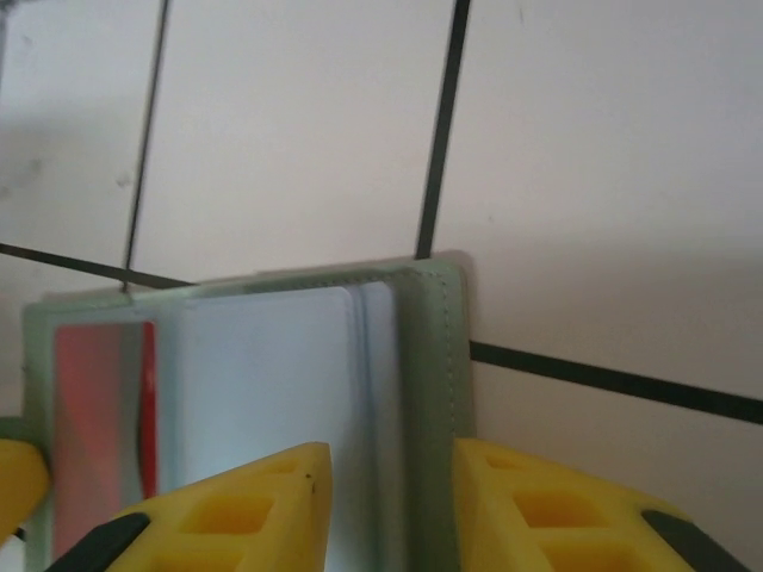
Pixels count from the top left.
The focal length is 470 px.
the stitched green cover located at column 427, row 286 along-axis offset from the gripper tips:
2.1 cm
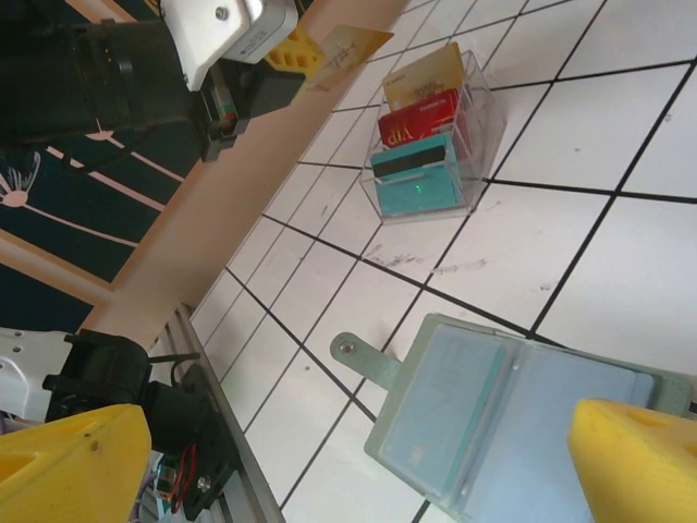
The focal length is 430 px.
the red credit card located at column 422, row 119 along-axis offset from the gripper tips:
31.3 cm
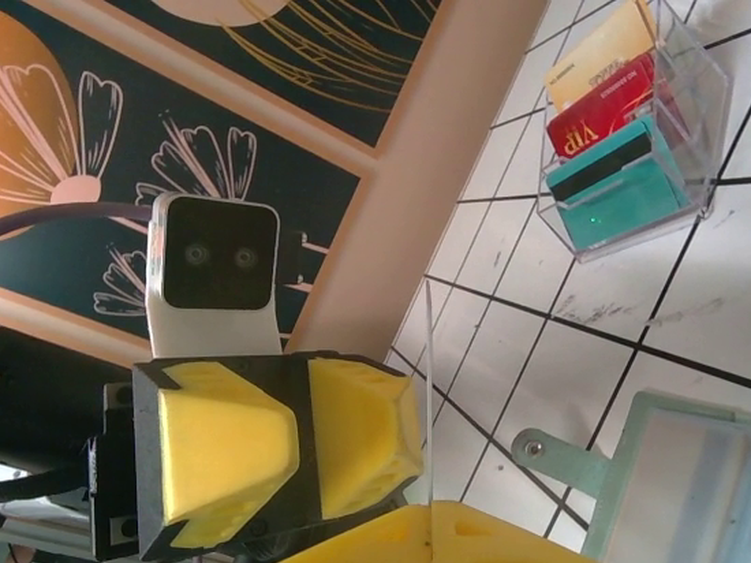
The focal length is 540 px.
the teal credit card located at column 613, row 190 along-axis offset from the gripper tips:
26.3 cm
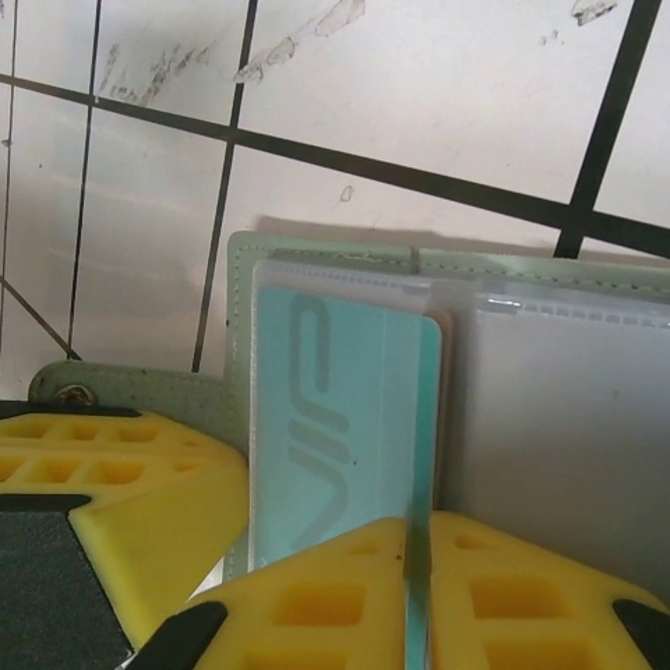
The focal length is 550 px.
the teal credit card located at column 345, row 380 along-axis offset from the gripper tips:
2.3 cm
